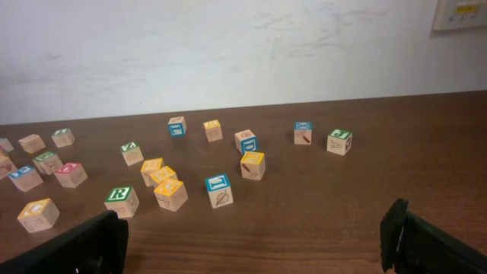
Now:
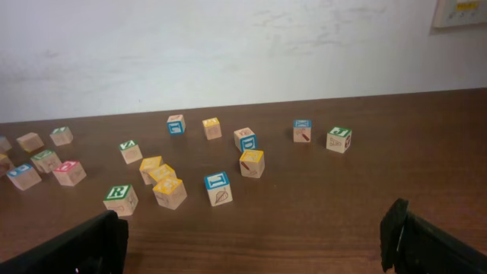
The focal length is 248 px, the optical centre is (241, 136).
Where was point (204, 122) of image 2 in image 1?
[205, 124]
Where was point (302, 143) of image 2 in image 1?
[303, 145]
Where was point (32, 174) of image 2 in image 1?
[34, 176]
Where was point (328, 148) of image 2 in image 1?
[328, 150]
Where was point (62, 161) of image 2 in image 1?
[64, 163]
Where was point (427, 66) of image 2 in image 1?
[427, 69]
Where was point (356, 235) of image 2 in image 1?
[357, 237]
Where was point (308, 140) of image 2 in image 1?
[309, 142]
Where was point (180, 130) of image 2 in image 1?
[181, 132]
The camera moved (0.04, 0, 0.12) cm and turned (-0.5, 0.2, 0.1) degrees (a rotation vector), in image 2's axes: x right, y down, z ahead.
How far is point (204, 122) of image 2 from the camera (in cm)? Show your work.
Same point in image 1: (205, 124)
Lens distortion: small
Corrected for the turn = (205, 124) rotated by (0.5, -0.2, -0.1) degrees = (204, 122)
Parallax in x = 204 - 204 = 0 px, too small to triangulate
Depth ≈ 50.4 cm
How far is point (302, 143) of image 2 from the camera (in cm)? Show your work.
Same point in image 1: (303, 145)
Lens distortion: small
Corrected for the turn = (303, 145) rotated by (0.5, -0.2, -0.1) degrees = (302, 143)
Parallax in x = 302 - 302 = 0 px, too small to triangulate
Depth ≈ 45.1 cm
